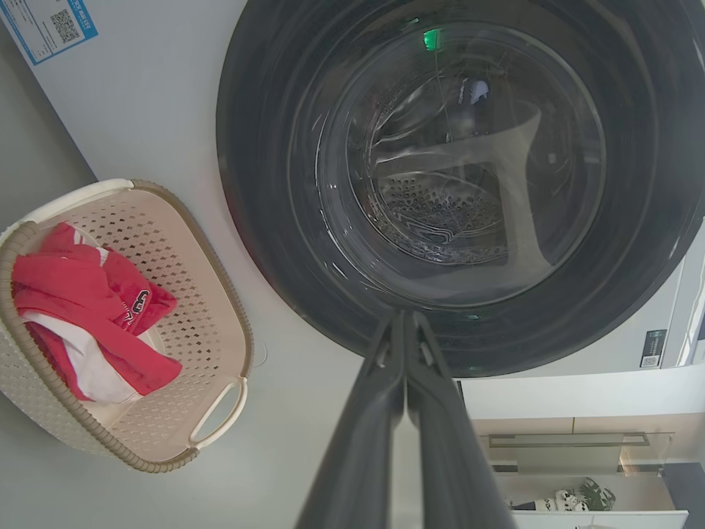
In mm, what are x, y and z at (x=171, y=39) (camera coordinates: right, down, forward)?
(-161, -201, 332)

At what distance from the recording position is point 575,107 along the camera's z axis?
0.300m

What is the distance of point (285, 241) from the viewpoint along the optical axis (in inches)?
15.31

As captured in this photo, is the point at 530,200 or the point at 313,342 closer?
the point at 530,200

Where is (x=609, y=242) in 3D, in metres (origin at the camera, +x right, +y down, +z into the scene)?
(0.254, -0.021, 0.326)

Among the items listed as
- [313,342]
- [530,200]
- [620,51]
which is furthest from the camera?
[313,342]

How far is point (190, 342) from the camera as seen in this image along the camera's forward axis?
50.0 centimetres

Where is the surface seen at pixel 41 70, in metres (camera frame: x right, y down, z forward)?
(-0.309, -0.193, 0.376)

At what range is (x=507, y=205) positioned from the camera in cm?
37.7

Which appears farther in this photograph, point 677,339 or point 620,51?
point 677,339

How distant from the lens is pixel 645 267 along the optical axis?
0.309m

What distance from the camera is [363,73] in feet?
1.082

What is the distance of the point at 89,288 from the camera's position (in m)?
0.344

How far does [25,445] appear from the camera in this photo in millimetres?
376

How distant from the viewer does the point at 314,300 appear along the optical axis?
41.7 centimetres

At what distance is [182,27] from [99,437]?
0.350 meters

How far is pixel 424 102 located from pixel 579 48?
0.141 m

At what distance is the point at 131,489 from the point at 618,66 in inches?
27.24

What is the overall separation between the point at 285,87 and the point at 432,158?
0.531 feet

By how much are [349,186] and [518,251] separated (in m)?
0.203

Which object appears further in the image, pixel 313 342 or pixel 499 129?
pixel 313 342

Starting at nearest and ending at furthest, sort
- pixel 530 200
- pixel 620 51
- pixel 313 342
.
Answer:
1. pixel 620 51
2. pixel 530 200
3. pixel 313 342

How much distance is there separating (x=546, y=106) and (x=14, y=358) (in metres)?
0.463
